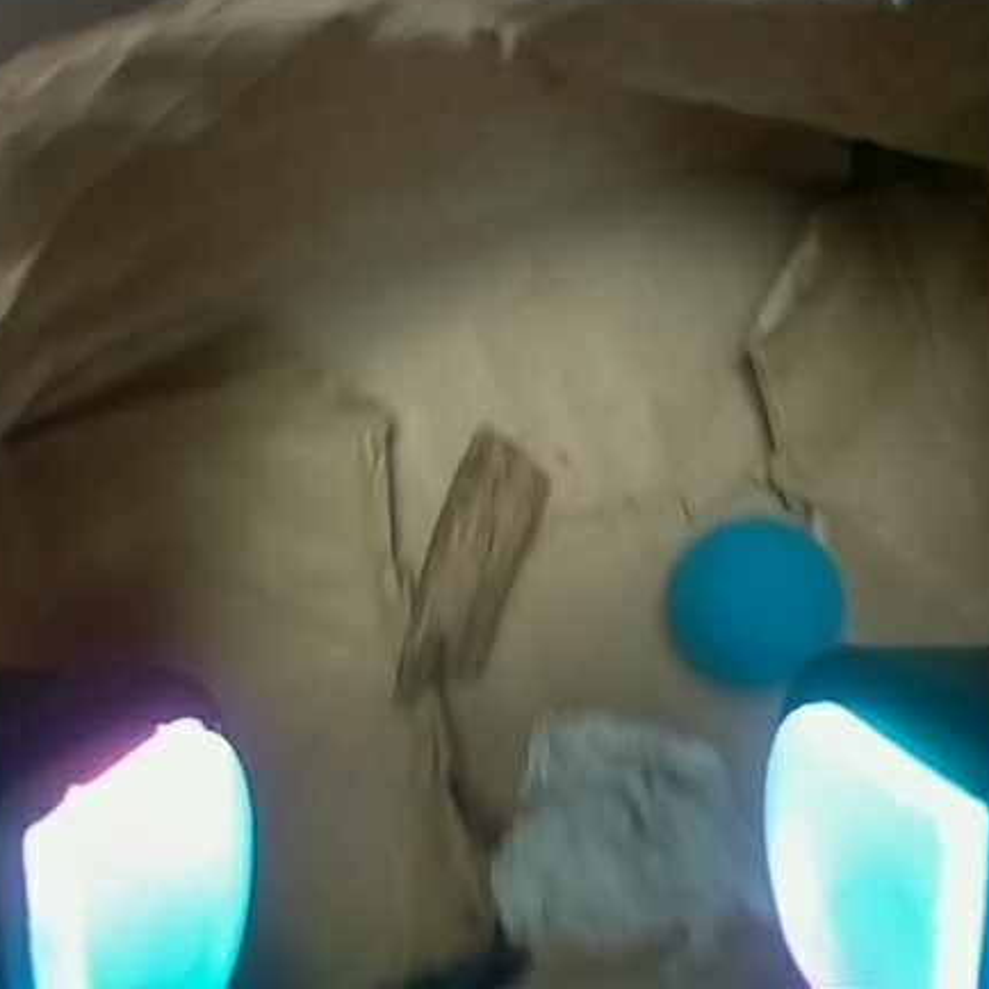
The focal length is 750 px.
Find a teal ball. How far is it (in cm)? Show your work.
Pixel: (757, 602)
Opposite edges: (681, 657), (821, 547)
Apparent size = sqrt((821 - 681)**2 + (657 - 547)**2) = 178 px
True size ~ 4.2 cm
Distance from the camera = focal length * true size / apparent size = 750 * 4.2 / 178 = 17.7 cm
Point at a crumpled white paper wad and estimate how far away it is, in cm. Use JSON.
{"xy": [625, 837], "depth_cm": 15.6}
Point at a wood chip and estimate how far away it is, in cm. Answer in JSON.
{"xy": [470, 559], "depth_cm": 18.2}
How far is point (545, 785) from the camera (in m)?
0.169
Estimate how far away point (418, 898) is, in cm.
17.9
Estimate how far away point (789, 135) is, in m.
0.188
